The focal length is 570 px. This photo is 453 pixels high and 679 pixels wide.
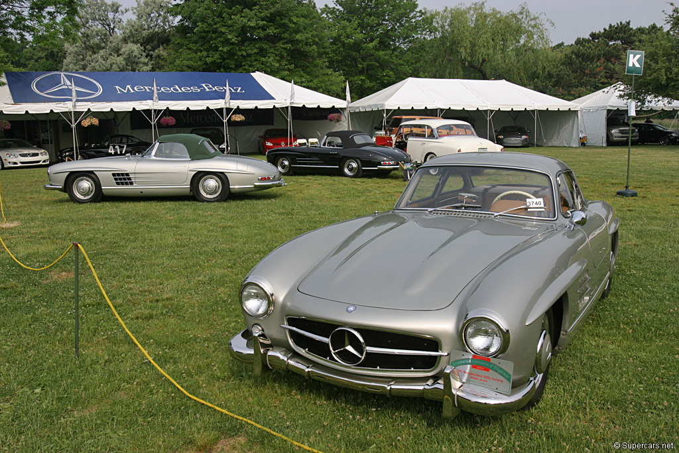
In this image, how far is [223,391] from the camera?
3.67 meters

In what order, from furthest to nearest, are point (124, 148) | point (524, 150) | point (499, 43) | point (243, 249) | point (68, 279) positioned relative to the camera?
point (499, 43) → point (524, 150) → point (124, 148) → point (243, 249) → point (68, 279)

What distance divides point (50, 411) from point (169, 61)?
40.3 meters

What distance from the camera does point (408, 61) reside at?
48.3 meters

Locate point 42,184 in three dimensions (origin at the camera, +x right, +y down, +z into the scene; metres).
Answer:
(-8.61, -1.23, 16.56)

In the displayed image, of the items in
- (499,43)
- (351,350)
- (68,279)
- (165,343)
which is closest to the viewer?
(351,350)

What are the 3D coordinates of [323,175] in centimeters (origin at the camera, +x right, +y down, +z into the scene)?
(-48, -157, 1761)

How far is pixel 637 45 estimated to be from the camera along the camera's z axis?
3484cm

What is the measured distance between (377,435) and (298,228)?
5.93m

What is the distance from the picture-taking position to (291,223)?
9312 mm

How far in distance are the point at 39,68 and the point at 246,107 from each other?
1903 inches

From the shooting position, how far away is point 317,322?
11.0 ft

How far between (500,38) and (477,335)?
44199 mm

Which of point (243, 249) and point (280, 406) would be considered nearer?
point (280, 406)

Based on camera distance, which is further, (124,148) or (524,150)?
(524,150)

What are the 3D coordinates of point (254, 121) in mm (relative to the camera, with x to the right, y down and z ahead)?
(-4644, -5791, 31406)

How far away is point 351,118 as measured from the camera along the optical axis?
118ft

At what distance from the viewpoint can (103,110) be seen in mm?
23062

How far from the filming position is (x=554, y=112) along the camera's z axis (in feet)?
114

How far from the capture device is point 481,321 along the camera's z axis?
2.93 meters

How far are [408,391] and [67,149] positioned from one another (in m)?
24.5

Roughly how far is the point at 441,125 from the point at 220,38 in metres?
22.0

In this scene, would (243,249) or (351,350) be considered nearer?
(351,350)
